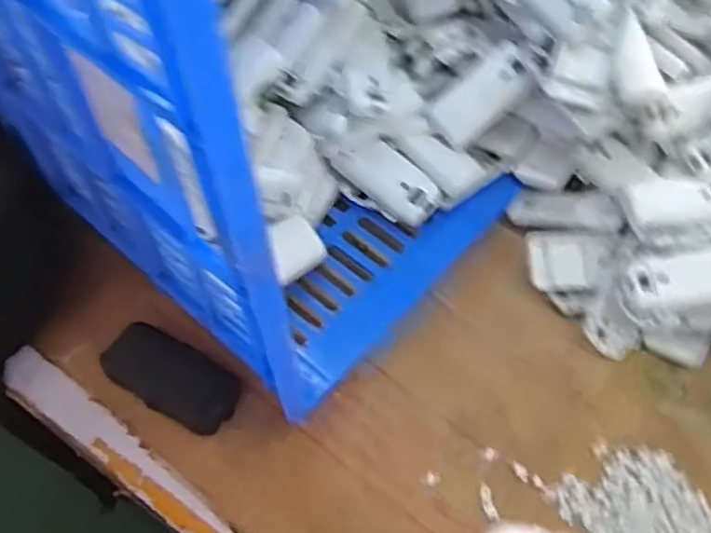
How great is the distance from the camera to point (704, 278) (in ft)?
1.780

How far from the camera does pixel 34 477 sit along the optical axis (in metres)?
1.129

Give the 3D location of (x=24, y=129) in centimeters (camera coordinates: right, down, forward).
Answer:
(-24.3, -10.1, 54.1)

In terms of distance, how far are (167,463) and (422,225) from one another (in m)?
0.273

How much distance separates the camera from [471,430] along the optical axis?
1.787ft

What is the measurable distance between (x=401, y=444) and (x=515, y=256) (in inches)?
7.45

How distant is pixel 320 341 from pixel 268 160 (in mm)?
146

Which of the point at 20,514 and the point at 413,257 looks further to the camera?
the point at 20,514

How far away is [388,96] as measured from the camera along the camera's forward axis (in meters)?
0.593

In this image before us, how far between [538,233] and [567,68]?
135 millimetres

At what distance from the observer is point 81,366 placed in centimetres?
58.8

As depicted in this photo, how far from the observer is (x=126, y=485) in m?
0.539

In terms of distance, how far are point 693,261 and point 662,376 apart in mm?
95

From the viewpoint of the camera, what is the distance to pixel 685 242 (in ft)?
1.819

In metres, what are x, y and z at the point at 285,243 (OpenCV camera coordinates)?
(-0.054, -0.018, 0.562)

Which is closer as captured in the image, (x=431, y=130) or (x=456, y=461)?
(x=456, y=461)

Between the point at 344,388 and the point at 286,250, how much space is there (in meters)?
0.117

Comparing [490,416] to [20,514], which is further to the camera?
[20,514]

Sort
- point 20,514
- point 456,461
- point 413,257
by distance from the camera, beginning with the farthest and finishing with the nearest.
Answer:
point 20,514 → point 413,257 → point 456,461

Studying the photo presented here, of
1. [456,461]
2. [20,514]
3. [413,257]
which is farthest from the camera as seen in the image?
[20,514]

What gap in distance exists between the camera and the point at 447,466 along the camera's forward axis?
53.1 centimetres

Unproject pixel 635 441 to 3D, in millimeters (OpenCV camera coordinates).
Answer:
(213, 133, 542)

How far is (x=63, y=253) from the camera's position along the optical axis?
0.621m
